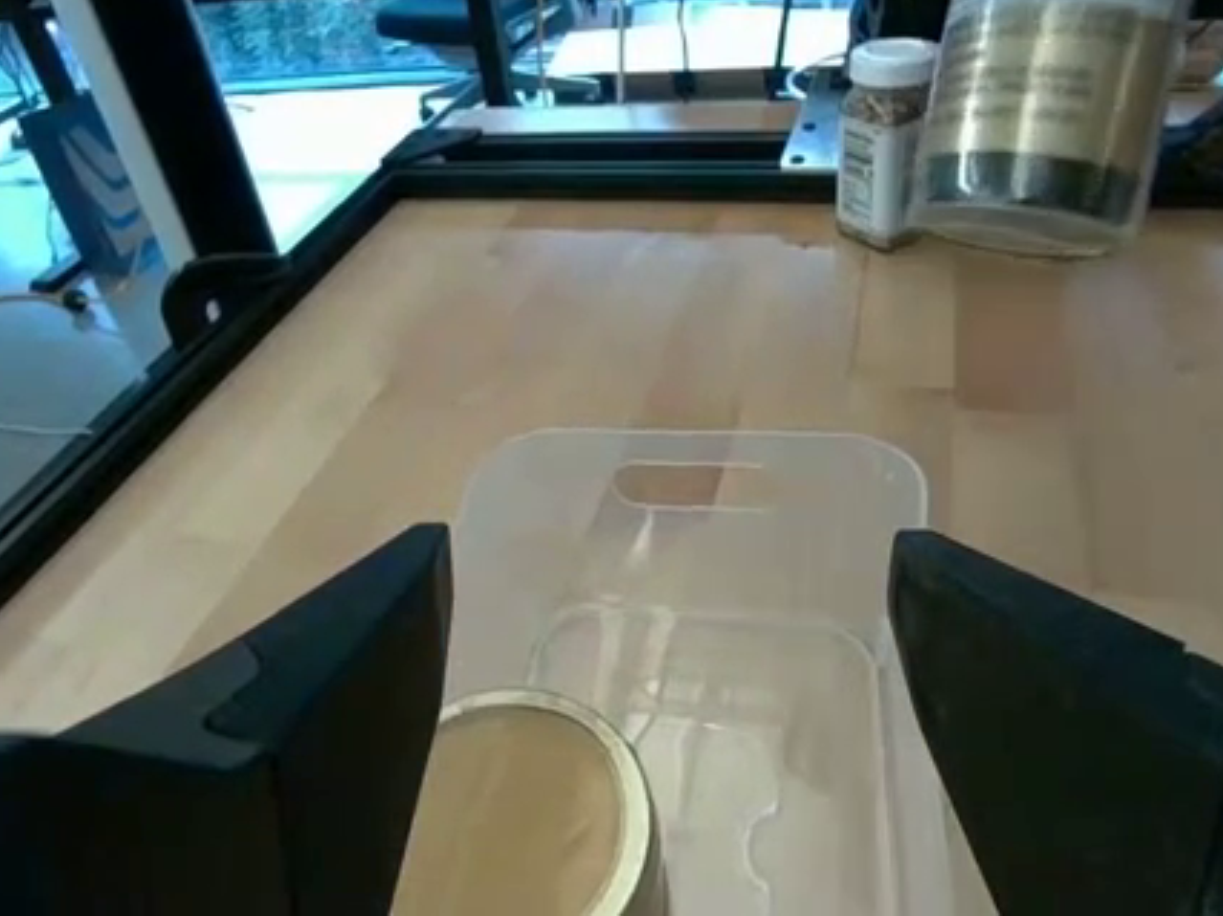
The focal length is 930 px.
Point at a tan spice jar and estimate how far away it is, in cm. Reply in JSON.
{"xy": [1040, 55], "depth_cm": 23.3}
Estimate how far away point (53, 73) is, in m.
2.716
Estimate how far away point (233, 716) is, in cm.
6.2
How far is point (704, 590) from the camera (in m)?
0.356
